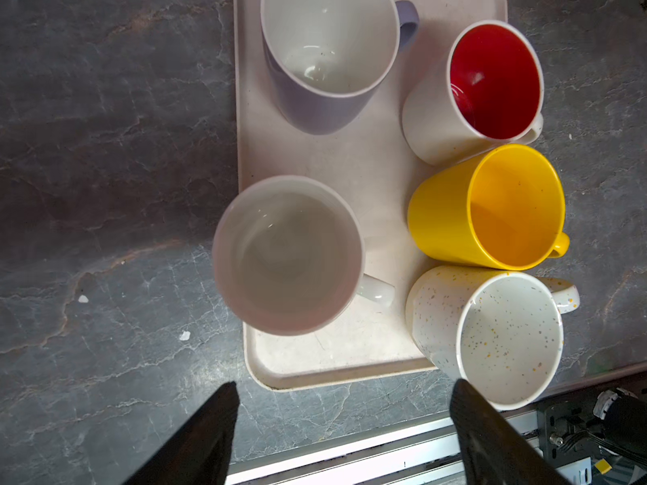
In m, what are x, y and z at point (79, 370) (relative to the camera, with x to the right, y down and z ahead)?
(-0.191, 0.094, 0.231)

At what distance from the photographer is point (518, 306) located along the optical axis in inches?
8.36

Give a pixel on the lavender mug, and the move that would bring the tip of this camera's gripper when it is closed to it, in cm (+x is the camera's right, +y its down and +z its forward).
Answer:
(316, 96), offset (-1.1, -13.4, 7.4)

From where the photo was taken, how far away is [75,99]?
228 mm

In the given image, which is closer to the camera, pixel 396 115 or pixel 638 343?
pixel 396 115

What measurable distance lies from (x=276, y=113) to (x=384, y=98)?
0.104 meters

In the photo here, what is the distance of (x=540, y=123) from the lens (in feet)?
0.698

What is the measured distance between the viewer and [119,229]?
0.766 ft

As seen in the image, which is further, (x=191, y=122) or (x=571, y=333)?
(x=571, y=333)

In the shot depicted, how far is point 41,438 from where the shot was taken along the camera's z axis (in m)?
0.228

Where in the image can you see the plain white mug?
(289, 256)

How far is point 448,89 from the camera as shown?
0.607 ft

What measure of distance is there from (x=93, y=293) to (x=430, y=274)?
27.8 cm

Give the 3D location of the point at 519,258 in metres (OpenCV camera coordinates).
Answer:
(0.145, 0.011, 0.189)

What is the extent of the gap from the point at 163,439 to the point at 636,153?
0.596 meters

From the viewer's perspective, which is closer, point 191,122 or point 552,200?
point 552,200

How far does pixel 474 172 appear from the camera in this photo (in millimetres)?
171

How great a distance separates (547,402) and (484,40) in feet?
1.176

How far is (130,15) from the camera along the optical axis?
0.760ft
